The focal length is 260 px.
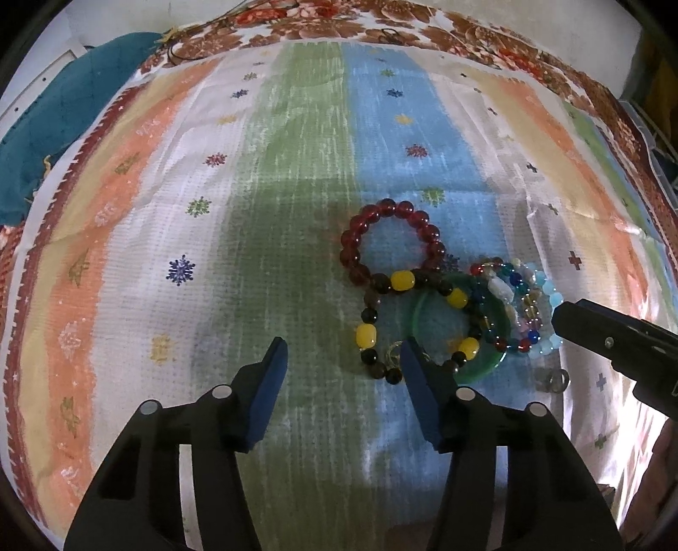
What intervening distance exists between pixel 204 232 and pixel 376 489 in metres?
0.20

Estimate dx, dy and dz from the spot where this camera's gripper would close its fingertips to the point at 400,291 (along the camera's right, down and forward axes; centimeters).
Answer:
(3.6, -2.8, 3.1)

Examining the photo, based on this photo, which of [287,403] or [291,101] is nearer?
[287,403]

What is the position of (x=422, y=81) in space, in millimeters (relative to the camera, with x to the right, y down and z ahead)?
(110, -276, 274)

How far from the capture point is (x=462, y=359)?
0.447 ft

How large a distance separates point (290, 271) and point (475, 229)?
142 millimetres

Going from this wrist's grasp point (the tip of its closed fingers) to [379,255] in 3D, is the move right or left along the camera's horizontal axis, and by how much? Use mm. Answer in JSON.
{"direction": "right", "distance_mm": 24}

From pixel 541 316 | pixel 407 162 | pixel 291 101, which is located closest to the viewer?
pixel 541 316

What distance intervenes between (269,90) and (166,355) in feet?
0.98

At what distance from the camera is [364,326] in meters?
0.14

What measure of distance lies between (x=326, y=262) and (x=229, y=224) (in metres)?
0.08

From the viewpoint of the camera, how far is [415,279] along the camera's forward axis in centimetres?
15.9

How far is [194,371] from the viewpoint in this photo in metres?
0.13

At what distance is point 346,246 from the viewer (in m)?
0.17

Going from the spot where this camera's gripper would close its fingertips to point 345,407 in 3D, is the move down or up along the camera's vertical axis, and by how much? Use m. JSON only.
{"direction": "down", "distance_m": 0.036}

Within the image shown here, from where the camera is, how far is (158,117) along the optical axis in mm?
234

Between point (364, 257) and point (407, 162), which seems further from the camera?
point (407, 162)

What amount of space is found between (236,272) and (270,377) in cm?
9.1

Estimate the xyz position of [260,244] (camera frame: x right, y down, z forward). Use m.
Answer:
(-0.056, -0.024, 0.171)

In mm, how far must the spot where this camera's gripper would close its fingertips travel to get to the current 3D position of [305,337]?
28

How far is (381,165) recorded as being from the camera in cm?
20.2

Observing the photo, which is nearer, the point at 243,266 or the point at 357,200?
the point at 243,266

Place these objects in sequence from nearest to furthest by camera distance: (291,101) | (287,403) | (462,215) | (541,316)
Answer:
(287,403), (541,316), (462,215), (291,101)

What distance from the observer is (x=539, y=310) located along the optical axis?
0.15 m

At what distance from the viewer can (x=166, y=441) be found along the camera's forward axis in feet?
0.18

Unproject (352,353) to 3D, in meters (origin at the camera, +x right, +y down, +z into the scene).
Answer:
(0.005, 0.042, 0.146)

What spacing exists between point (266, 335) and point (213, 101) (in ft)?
0.97
